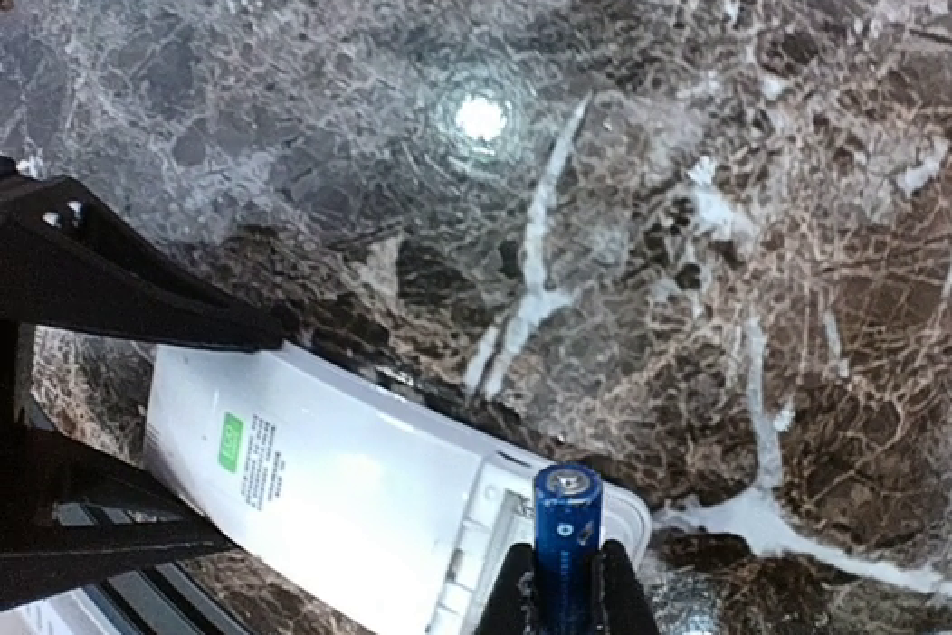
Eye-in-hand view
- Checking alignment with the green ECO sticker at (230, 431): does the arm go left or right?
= left
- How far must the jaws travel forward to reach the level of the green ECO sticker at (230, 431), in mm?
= 40
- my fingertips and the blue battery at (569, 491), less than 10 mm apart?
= No.
